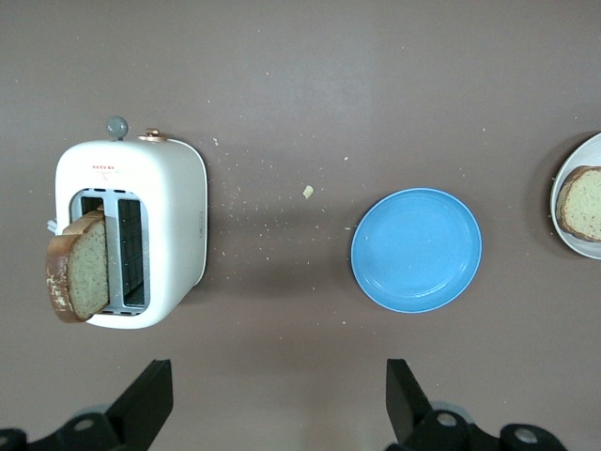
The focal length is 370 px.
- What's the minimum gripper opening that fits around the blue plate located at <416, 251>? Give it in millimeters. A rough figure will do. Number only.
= 197
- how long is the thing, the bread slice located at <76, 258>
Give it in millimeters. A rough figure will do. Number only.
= 104
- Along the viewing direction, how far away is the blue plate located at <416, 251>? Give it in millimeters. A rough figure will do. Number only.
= 568
